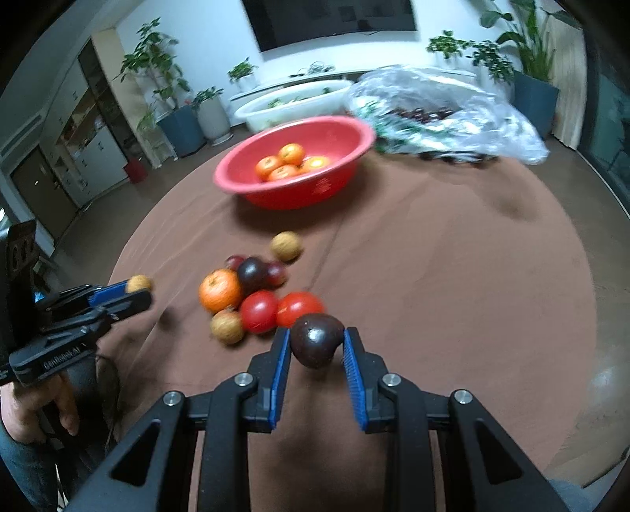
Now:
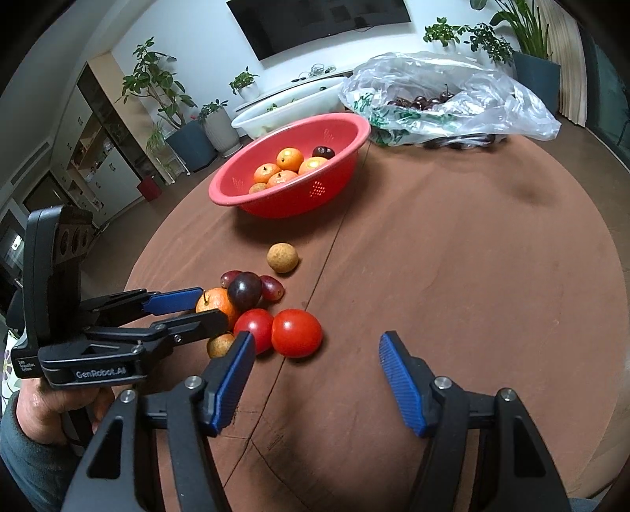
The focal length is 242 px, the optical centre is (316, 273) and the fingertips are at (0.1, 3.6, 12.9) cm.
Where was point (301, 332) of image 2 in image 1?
[310, 311]
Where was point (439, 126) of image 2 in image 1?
[436, 141]
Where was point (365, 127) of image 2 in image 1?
[370, 135]
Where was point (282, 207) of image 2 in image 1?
[285, 200]
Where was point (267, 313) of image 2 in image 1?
[273, 295]
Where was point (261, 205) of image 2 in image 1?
[265, 196]
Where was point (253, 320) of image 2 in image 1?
[262, 300]
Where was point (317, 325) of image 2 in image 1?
[323, 306]
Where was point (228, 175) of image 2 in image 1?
[233, 164]
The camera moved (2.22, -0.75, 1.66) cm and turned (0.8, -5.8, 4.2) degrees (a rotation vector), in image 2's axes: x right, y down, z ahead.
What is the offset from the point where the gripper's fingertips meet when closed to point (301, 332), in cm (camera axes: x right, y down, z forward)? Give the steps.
Match in image 1: (310, 311)
Lens distortion: small
With the camera's turn undone = (310, 311) rotated by (-0.8, 5.8, -4.2) degrees = (337, 314)
Disparity in x = 337 - 301 = 36 px
Pixels from centre = 337 - 316 = 21 px
Depth = (focal length * move right - pixels from centre * move ahead) / disparity = (242 * 2.22 - 21 * 1.66) / 36 = (537.24 - 34.86) / 36 = 502.38 / 36 = 14.0 cm
Right of the camera = (x - centre x) * depth / focal length = (301 - 316) * 14.0 / 242 = -0.9 cm
Down from the camera = (y - centre y) * depth / focal length = (332 - 273) * 14.0 / 242 = 3.4 cm
From the fingertips = (right, down, depth) - fingertips = (-0.9, 3.4, 14.0) - (0.1, 3.6, 12.9) = (-1.0, -0.2, 1.1) cm
Between the fingers? maybe
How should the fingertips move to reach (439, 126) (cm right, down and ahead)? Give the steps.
Match in image 1: (436, 141)
Lens distortion: too large to triangulate
Estimated depth: about 19.6 cm
Right of the camera: about 13.0 cm
Down from the camera: about -15.5 cm
From the fingertips = (right, down, depth) - fingertips = (13.0, -15.5, 19.6) - (0.1, 3.6, 12.9) = (12.9, -19.1, 6.7) cm
Between the fingers? no
